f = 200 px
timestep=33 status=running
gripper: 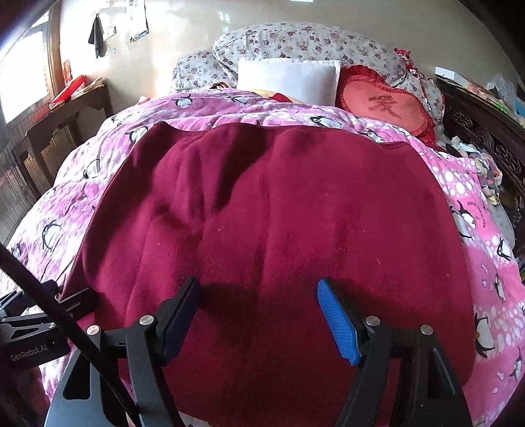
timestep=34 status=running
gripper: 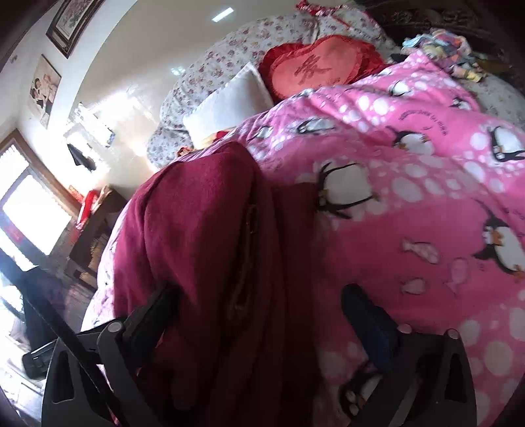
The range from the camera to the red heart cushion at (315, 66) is four hundred sixty-six millimetres.
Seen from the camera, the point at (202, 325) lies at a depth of eighty-six millimetres.
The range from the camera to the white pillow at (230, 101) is six hundred eighteen millimetres.
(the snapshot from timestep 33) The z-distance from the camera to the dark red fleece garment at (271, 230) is one hundred forty-two millimetres.
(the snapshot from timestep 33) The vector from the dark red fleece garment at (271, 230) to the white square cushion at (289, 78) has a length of six hundred seventy-six millimetres.
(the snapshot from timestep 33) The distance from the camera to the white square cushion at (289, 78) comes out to five hundred sixty-four millimetres.
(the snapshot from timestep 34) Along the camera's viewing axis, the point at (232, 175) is one hundred twenty-two millimetres out.
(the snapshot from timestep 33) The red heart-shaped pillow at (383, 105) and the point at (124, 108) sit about one thousand eight hundred thirteen millimetres from each other.
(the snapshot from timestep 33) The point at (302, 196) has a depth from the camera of one hundred forty-four millimetres.
